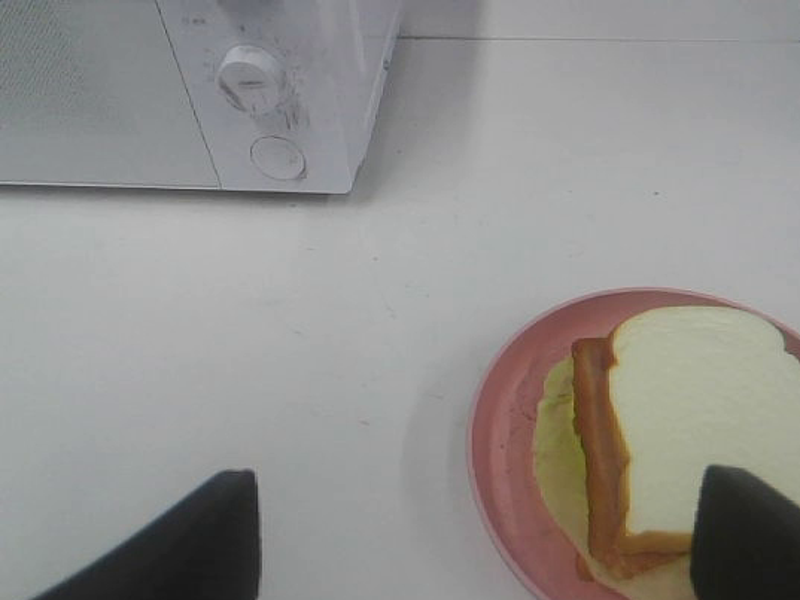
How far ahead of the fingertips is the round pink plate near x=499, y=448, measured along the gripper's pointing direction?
24.9 cm

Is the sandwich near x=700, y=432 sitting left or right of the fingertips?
right

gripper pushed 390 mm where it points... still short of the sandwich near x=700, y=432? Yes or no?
no

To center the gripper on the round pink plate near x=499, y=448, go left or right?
right

